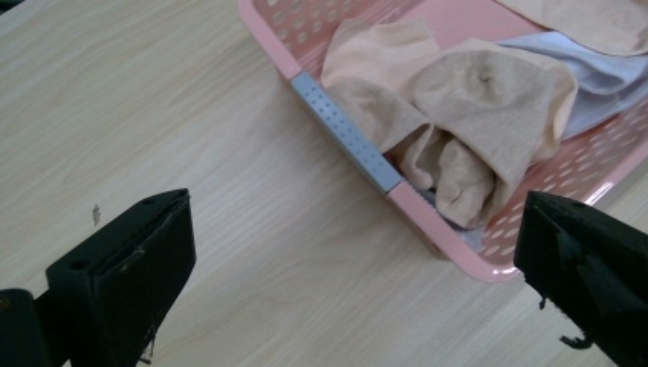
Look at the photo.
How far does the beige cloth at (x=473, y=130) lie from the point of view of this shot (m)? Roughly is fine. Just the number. 0.19
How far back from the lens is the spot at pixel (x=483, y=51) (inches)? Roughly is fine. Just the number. 9
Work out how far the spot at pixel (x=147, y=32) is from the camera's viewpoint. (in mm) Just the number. 288
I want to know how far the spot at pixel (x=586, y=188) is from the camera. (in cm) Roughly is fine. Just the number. 16
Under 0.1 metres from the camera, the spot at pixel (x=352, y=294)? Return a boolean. False
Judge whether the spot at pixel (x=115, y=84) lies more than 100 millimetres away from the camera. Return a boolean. True
